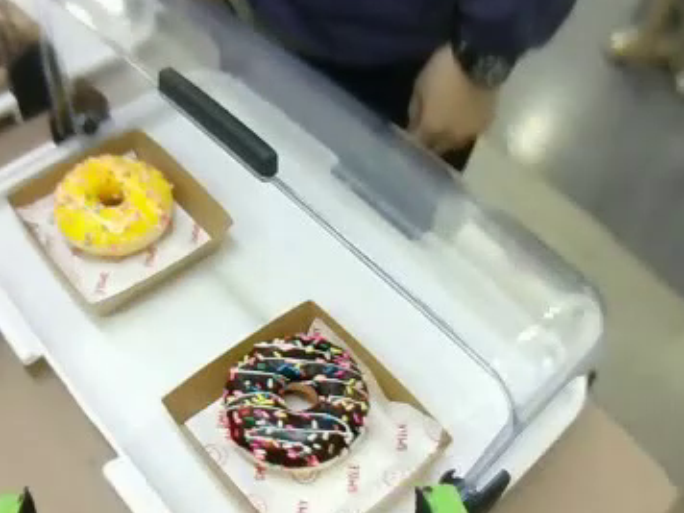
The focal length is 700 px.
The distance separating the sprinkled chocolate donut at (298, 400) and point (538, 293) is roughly 181 mm.
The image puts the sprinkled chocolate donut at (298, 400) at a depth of 443 mm.
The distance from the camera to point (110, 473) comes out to 394 mm.
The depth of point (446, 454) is 431 mm.
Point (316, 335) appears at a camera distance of 461 mm.
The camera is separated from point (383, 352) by 497 mm.
